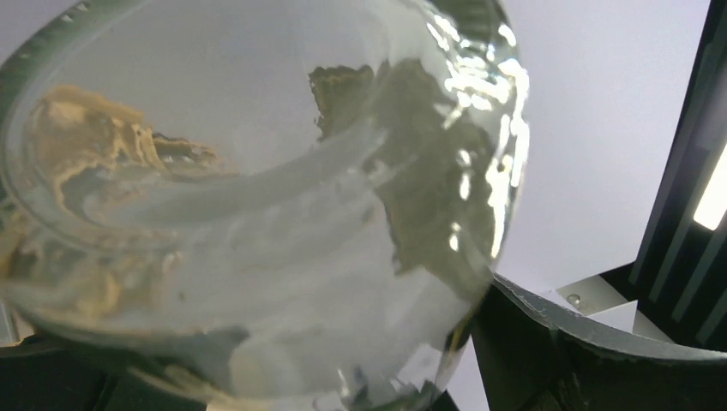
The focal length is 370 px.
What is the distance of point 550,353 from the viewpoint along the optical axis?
0.078 meters

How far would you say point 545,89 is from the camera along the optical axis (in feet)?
2.277

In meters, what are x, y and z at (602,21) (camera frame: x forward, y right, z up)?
(0.635, 0.406, 0.321)

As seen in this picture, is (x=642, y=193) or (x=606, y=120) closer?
(x=606, y=120)

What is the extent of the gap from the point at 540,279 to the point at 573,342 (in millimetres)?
1128

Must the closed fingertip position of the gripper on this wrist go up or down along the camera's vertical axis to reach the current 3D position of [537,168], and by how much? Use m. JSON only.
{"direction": "up", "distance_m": 0.109}

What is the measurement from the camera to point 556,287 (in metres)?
1.132

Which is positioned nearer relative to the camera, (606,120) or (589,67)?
(589,67)

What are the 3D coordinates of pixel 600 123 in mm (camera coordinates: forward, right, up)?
(775, 491, 176)

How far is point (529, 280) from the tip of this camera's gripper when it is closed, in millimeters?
1049

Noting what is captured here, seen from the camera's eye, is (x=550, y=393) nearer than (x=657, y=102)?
Yes

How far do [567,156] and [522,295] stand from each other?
82.5 cm

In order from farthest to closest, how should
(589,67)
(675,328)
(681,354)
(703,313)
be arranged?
(675,328) > (703,313) > (589,67) > (681,354)

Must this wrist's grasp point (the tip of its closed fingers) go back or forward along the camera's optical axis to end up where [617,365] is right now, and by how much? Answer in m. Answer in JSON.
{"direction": "back", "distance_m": 0.091}

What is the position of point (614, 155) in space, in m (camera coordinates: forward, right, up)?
(0.843, 0.566, 0.118)

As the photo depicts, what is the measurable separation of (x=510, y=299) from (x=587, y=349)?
0.036 m

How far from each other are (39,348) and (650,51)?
3.034 ft

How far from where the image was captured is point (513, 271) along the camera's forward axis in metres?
1.022

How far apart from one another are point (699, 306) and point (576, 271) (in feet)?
5.589

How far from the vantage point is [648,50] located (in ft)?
2.280

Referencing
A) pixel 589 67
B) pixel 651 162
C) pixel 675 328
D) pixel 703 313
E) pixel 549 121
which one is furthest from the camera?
pixel 675 328

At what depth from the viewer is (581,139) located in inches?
31.17

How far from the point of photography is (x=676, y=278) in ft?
7.262

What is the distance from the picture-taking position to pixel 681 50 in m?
0.717

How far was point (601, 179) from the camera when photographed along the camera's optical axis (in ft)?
2.907

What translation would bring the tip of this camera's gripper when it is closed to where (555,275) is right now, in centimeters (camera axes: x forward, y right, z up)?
(93.8, 55.9, -17.8)
